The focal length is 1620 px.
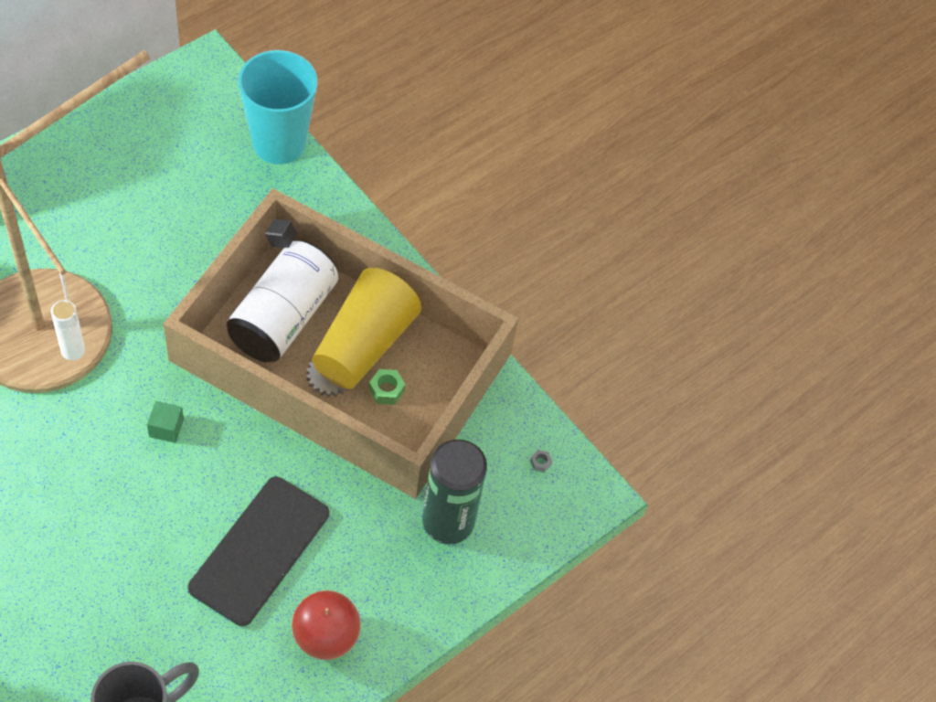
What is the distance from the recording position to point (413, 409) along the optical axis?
1.686m

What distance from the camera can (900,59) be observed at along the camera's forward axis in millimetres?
3048

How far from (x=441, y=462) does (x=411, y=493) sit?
13.0 cm

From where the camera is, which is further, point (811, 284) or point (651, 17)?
point (651, 17)

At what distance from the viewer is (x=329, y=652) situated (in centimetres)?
150.7

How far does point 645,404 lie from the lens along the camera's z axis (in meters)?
2.624

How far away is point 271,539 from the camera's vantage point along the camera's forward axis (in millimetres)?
1593

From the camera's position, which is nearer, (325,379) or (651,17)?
(325,379)

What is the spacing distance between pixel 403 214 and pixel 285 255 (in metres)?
1.086

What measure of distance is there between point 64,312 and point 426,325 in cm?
44.6

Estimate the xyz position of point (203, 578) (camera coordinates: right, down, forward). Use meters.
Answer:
(-0.256, 0.219, 1.567)

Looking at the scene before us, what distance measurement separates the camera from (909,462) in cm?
261.2

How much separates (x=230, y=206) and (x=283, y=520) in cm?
38.9

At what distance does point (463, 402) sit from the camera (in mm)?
1618

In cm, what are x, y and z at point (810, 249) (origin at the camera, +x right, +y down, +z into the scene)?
(59.3, -17.6, 280.9)

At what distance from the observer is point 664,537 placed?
250.8 centimetres

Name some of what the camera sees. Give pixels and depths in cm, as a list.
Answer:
- mug (143, 683): 147.2 cm
- battery (68, 330): 142.7 cm

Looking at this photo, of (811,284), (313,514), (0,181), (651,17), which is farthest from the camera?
(651,17)
